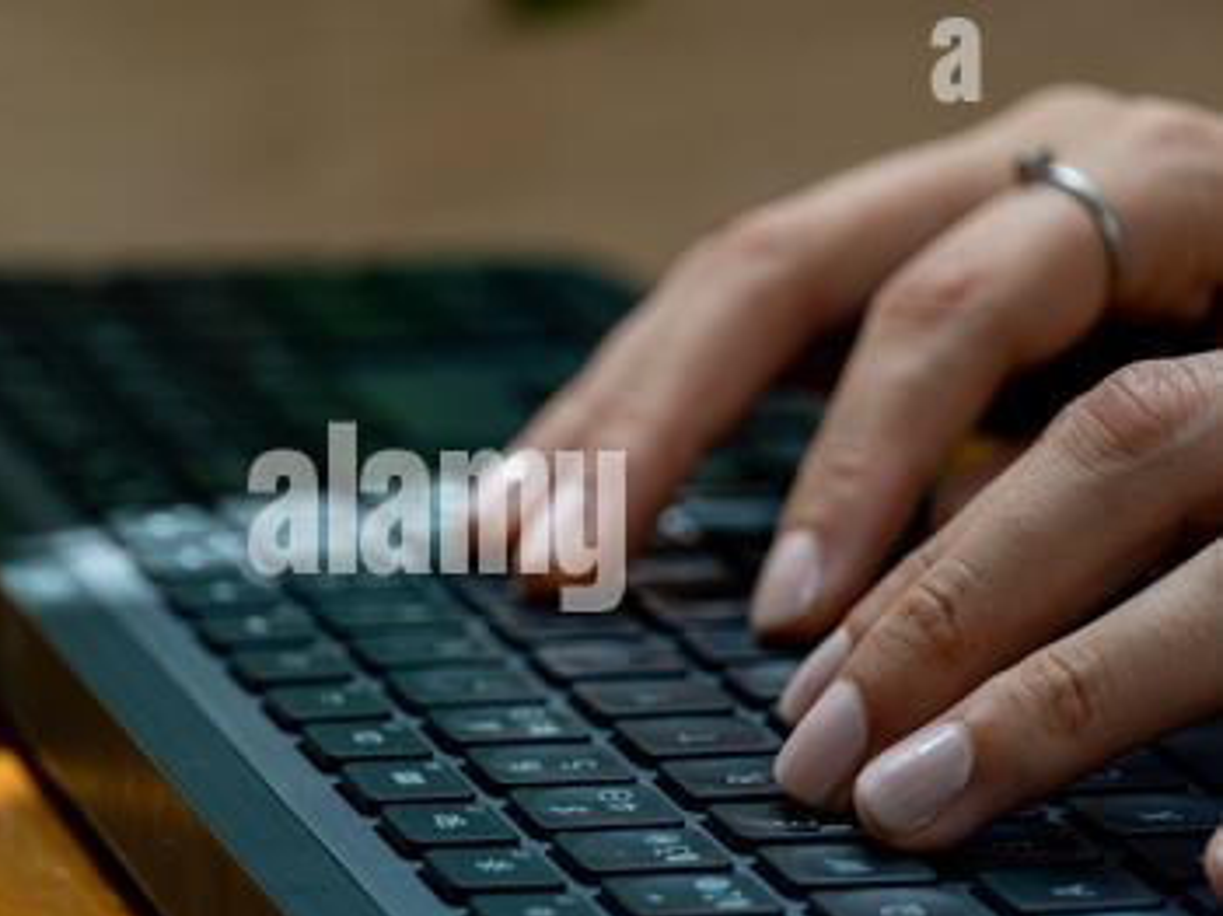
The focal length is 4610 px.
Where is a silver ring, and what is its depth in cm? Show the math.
Position in the image: (1084, 197)
Opposite edges: (1036, 148), (1123, 270)
Size in the image = √((1123 - 1036)² + (270 - 148)²) = 150 px
True size ≈ 2.0 cm
Depth = focal length · true size / size in the image = 4610 · 2.0 / 150 = 61.5 cm
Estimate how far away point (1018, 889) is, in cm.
45.9
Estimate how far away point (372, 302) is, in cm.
70.6
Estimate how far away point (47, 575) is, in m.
0.556
